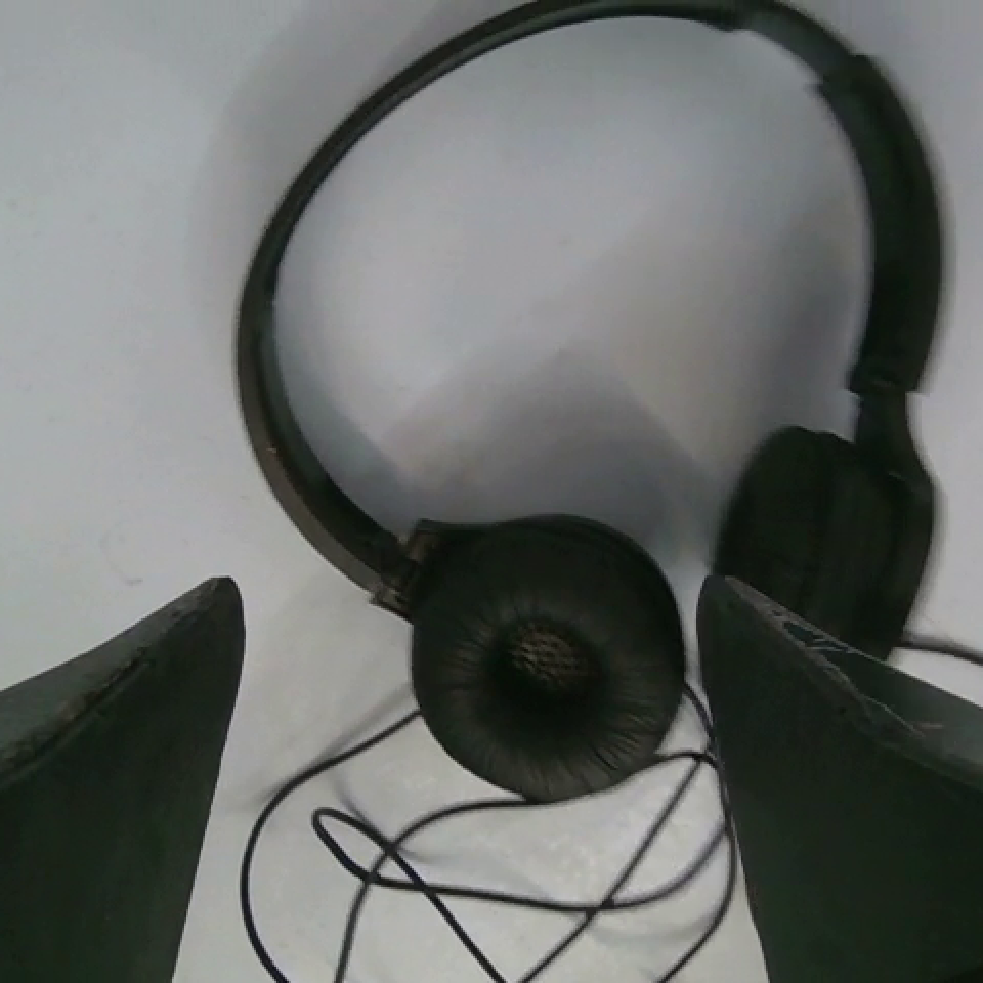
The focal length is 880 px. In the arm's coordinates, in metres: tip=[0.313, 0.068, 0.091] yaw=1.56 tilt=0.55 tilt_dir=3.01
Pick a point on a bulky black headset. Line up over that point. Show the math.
Bulky black headset: at (535, 603)
Spot straight below the gripper: (450, 459)
Gap right in the image ≈ 0.017 m
Gap up in the image ≈ -0.024 m
Image right, in the arm's axes = (cos(yaw), sin(yaw)) = (cos(1.56), sin(1.56)) = (0.011, 1.000)
Image up, in the arm's axes = (-sin(yaw), cos(yaw)) = (-1.000, 0.011)
Move = gap right * image right + gap up * image up = 0.017 * (0.011, 1.000) + (-0.024) * (-1.000, 0.011) = (0.024, 0.017) m
Goal = tip + move = (0.313, 0.068) + (0.024, 0.017) = (0.337, 0.085) m
Length of the move = sqrt(0.024^2 + 0.017^2) = 0.029 m
Lined up before moving (within 0.02 m)? 0.029 >= 0.02, so no
